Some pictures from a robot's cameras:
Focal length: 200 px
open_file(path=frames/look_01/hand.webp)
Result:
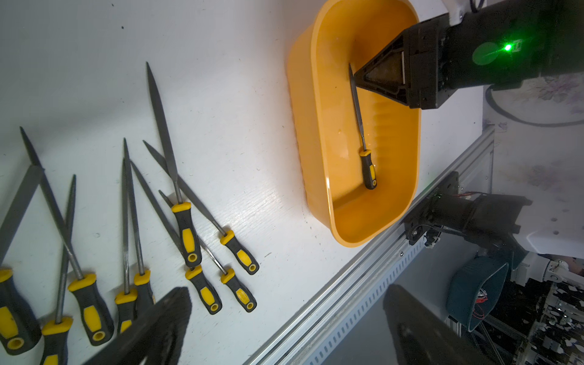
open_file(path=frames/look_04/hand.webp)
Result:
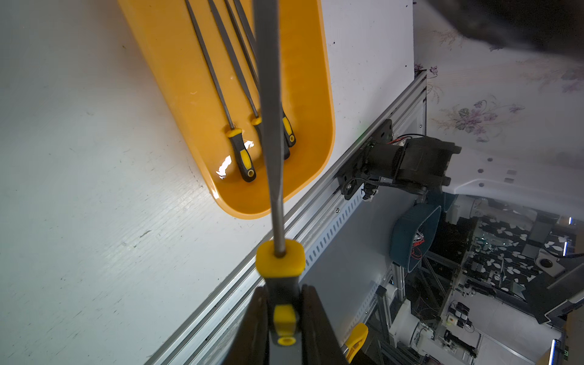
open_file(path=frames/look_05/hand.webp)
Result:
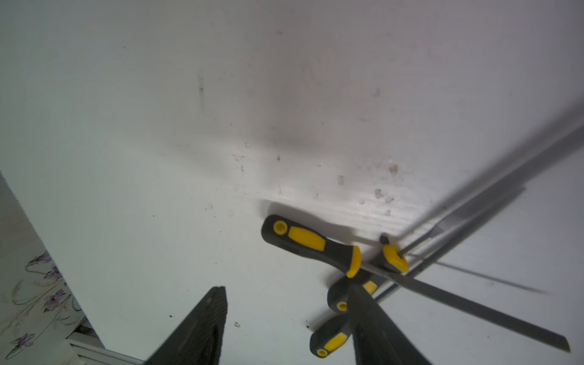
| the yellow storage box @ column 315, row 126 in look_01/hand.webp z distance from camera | 8 in |
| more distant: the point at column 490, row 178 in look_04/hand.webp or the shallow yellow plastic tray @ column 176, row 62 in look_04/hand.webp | The point at column 490, row 178 in look_04/hand.webp |
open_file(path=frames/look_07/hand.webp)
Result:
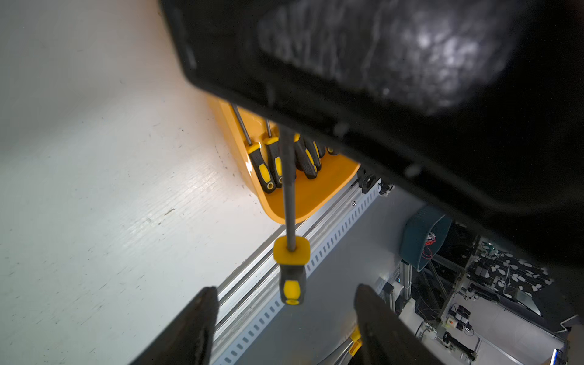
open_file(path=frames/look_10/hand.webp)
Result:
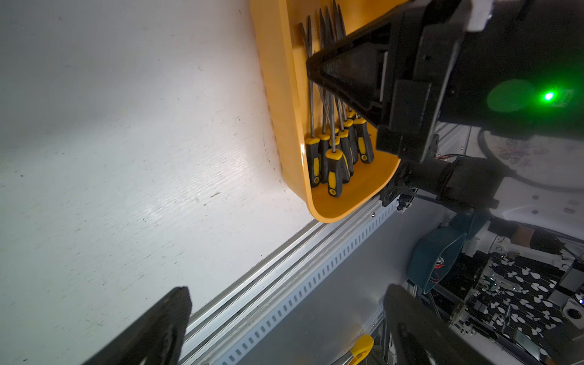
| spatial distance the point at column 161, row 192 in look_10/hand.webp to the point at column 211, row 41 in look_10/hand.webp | 5 in |
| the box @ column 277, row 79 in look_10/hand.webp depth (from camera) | 6 in |
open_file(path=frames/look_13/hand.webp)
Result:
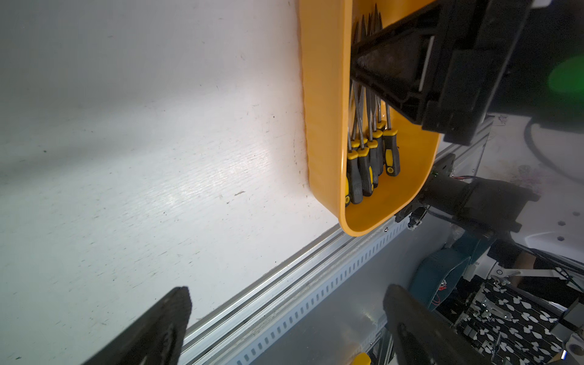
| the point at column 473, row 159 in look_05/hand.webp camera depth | 4 in |
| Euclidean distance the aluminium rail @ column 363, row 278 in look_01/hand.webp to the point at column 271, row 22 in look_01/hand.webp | 16 in |
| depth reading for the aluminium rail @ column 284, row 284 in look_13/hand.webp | 11 in |
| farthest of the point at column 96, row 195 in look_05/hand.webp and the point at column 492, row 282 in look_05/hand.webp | The point at column 96, row 195 in look_05/hand.webp |
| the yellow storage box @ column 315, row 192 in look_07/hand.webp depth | 10 in |
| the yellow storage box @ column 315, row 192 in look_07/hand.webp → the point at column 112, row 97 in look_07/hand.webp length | 8 in |
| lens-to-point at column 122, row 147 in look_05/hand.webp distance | 5 in |
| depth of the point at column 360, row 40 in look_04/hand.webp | 14 in |
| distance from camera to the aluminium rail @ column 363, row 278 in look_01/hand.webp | 15 in |
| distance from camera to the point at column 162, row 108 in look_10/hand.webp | 6 in |
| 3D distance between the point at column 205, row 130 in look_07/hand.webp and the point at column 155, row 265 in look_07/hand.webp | 5 in |
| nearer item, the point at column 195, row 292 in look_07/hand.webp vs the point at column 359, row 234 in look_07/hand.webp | The point at column 195, row 292 in look_07/hand.webp |
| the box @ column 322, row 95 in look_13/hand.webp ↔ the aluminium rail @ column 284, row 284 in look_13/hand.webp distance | 9 in |
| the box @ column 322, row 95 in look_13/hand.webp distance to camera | 6 in |
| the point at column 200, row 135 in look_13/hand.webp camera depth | 6 in |
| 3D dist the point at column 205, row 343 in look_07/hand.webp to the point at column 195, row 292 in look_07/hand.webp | 7 in |
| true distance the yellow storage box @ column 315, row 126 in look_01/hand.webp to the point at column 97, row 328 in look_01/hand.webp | 10 in |
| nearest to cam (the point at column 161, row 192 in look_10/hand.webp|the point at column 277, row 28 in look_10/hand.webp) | The point at column 277, row 28 in look_10/hand.webp |
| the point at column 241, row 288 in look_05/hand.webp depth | 7 in |
